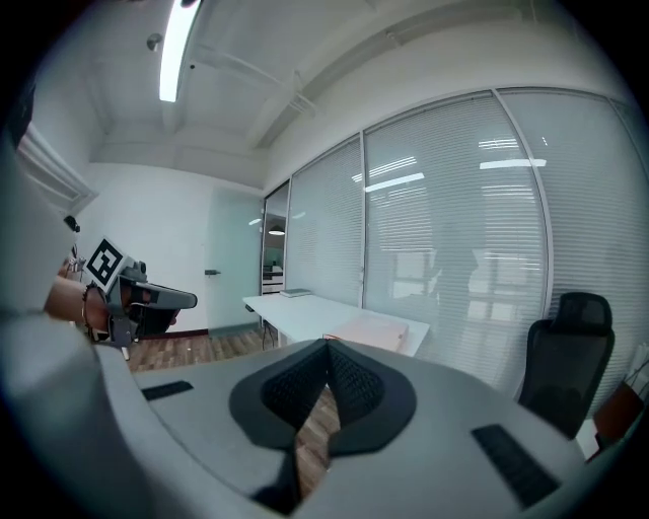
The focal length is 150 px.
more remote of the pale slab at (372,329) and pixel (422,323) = Pixel (422,323)
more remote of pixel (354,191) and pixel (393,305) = Pixel (354,191)
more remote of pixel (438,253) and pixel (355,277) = Pixel (355,277)
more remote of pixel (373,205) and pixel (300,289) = Pixel (300,289)
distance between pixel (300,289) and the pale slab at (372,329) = 1055 mm
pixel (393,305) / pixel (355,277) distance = 345 mm
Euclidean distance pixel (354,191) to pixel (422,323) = 1065 mm
